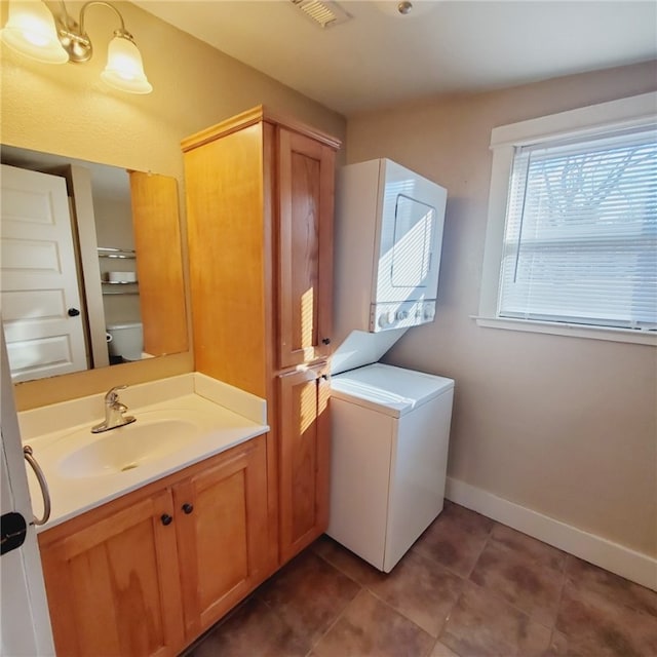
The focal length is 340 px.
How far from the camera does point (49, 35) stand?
106 cm

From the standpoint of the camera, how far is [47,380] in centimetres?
127

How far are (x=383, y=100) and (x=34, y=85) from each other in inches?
66.3

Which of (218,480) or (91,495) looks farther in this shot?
(218,480)

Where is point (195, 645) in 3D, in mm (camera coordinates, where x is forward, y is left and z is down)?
(1356, 528, 1258)

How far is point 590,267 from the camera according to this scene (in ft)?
5.50

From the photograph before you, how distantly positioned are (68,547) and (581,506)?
7.35 feet

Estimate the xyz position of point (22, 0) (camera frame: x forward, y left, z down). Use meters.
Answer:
(1.01, 0.90, -0.97)

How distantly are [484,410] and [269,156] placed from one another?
1.79 metres

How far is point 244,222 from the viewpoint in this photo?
135 cm

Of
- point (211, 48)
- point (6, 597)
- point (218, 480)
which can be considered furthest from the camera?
point (211, 48)

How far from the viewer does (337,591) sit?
1.60 metres

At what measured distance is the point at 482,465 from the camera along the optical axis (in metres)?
2.10

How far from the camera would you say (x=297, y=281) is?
145cm

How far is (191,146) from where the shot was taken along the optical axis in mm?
1503

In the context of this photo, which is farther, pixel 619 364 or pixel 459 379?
pixel 459 379

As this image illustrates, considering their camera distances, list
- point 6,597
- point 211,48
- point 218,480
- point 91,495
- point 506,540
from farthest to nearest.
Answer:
point 506,540
point 211,48
point 218,480
point 91,495
point 6,597

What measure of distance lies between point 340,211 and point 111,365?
123cm

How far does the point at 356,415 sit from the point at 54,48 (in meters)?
1.76

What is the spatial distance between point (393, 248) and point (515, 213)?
0.78 metres

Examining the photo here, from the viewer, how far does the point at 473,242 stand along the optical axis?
1.99 meters

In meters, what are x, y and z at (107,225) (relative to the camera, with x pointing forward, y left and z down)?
(1.37, 0.89, -0.41)

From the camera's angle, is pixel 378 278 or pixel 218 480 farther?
pixel 378 278
